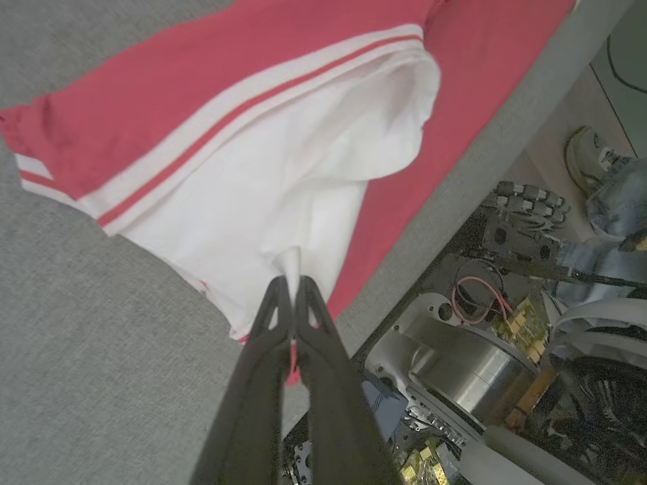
- depth of the surface at x=581, y=191: 31.0 inches
- the surface at x=424, y=384-the surface at x=299, y=140 closer to camera: the surface at x=299, y=140
- sensor-to-surface at x=116, y=431 distance: 6.2 inches
